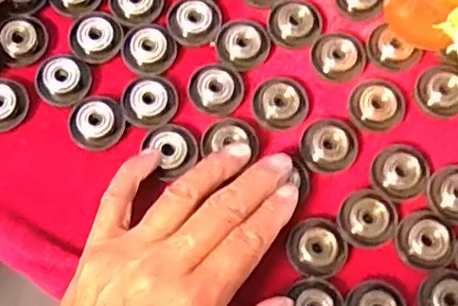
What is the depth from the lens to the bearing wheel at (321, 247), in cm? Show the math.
Edge pixels: (286, 247), (348, 247)
Actual size parallel to the image plane ≈ 3.5 cm
Size in pixels = 348 - 286 = 62 px
Focal length ≈ 620 px
Depth = focal length × actual size / size in pixels = 620 × 3.5 / 62 = 35.0 cm
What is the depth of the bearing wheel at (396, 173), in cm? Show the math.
Edge pixels: (370, 173), (429, 173)
Actual size parallel to the image plane ≈ 3.4 cm
Size in pixels = 429 - 370 = 59 px
Depth = focal length × actual size / size in pixels = 620 × 3.4 / 59 = 35.7 cm
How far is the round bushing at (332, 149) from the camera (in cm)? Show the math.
Edge pixels: (299, 146), (358, 146)
Actual size parallel to the image plane ≈ 3.4 cm
Size in pixels = 358 - 299 = 59 px
Depth = focal length × actual size / size in pixels = 620 × 3.4 / 59 = 35.7 cm
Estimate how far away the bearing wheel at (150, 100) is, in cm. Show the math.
Edge pixels: (121, 102), (179, 102)
Actual size parallel to the image plane ≈ 3.4 cm
Size in pixels = 179 - 121 = 58 px
Depth = focal length × actual size / size in pixels = 620 × 3.4 / 58 = 36.3 cm
